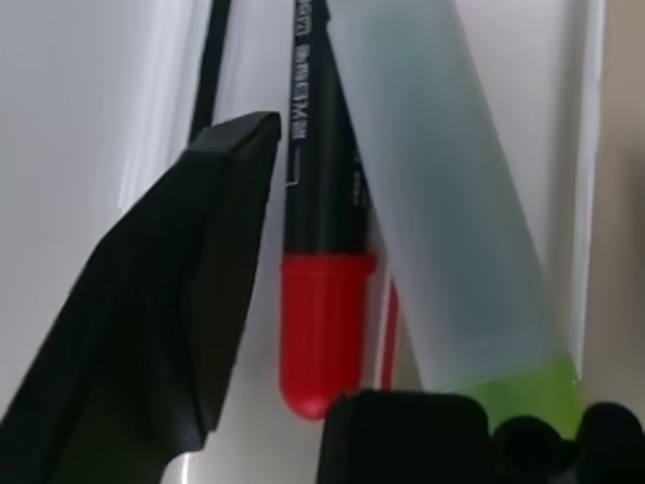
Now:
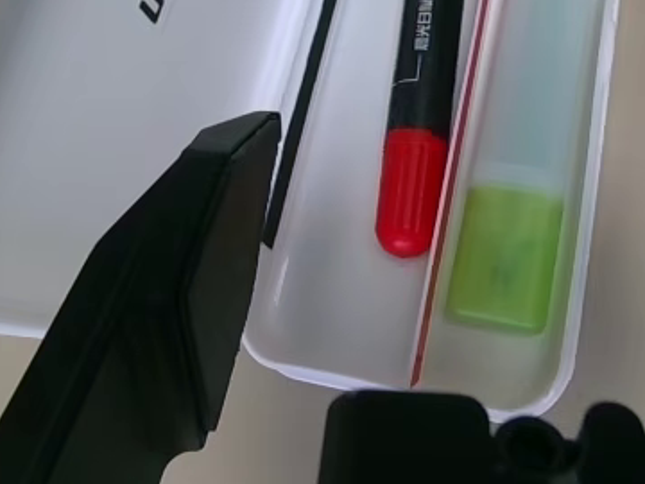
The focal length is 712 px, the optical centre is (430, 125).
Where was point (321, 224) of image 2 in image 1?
hidden
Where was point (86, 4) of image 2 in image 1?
out of view
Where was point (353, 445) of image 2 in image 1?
on the gripper
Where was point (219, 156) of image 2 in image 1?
on the gripper
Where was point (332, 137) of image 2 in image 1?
hidden
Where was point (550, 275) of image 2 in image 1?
hidden
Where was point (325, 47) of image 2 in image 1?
[213, 124]
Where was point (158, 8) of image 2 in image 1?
out of view
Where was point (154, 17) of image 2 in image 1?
out of view
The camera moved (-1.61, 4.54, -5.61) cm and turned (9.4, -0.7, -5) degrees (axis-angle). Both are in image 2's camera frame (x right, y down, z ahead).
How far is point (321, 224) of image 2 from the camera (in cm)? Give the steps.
Match in image 1: hidden, so can't triangulate
Estimated depth ≈ 19.5 cm
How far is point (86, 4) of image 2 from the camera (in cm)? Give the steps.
Match in image 1: out of view, so can't triangulate
Estimated depth ≈ 15.3 cm
